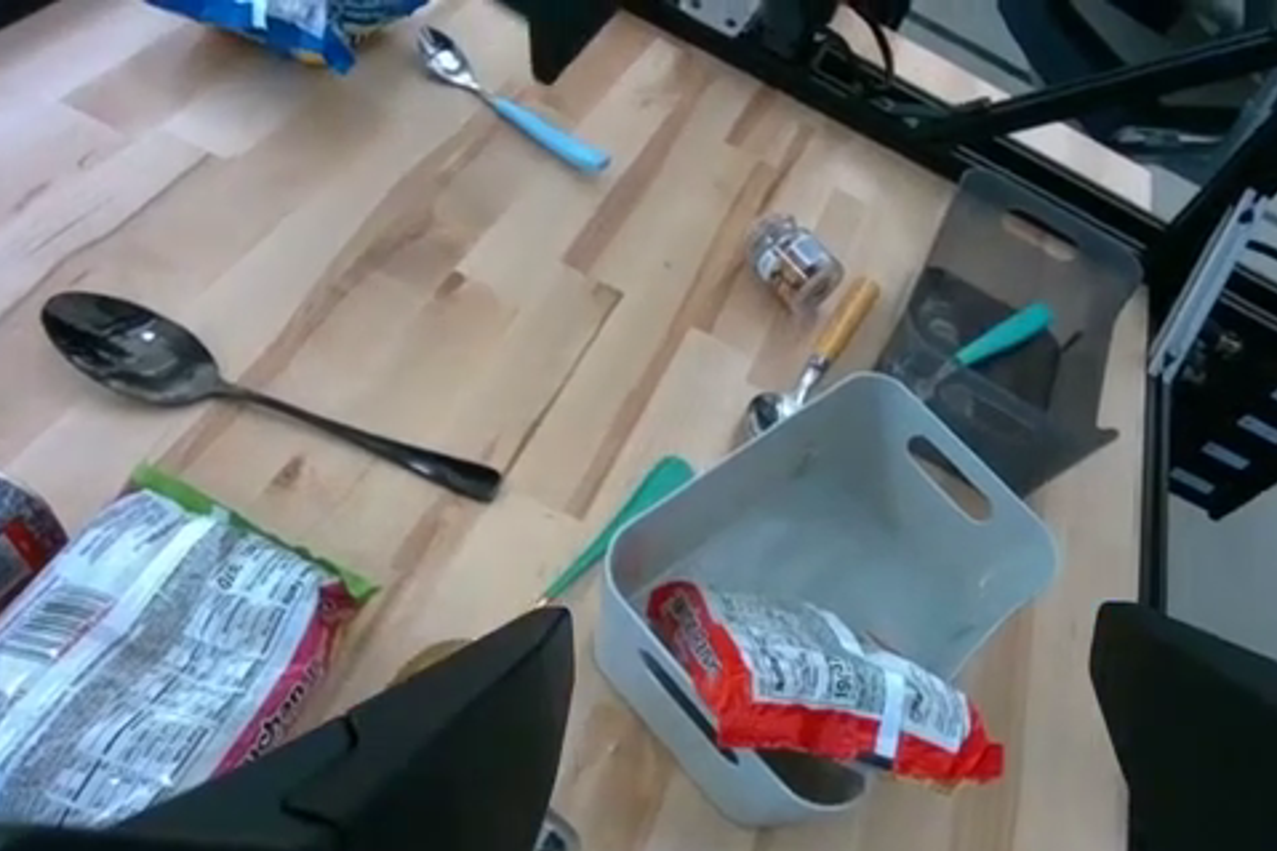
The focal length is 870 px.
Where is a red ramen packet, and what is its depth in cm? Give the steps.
Location: (814, 700)
Endpoints: (645, 651), (979, 719)
Size in the image = √((979 - 645)² + (719 - 651)²) = 341 px
True size ≈ 12.9 cm
Distance from the camera = focal length · true size / size in the image = 870 · 12.9 / 341 = 32.9 cm
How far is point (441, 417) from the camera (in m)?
0.432
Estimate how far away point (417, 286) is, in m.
0.469
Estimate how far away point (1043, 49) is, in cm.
169.2
